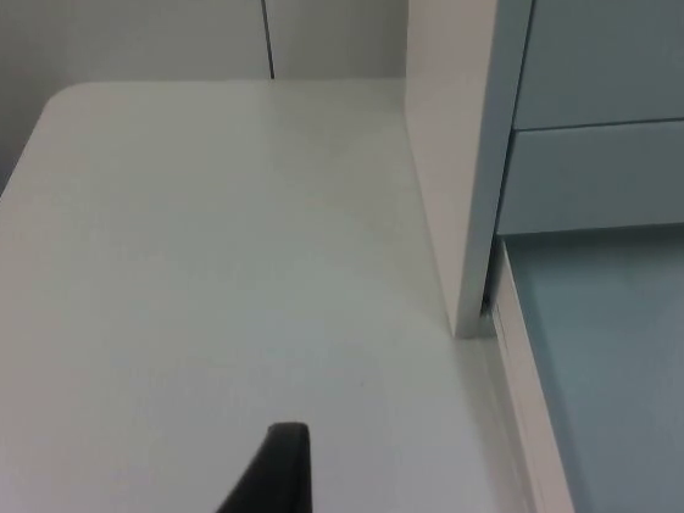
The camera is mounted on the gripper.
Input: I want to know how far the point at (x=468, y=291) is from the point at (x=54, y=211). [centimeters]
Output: 34.8
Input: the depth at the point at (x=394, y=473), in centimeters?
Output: 44.1
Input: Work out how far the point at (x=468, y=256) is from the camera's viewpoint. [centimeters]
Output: 44.9
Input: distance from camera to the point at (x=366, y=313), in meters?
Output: 0.527
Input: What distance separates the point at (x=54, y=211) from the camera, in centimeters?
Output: 61.0
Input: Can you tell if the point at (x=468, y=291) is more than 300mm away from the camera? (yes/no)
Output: Yes
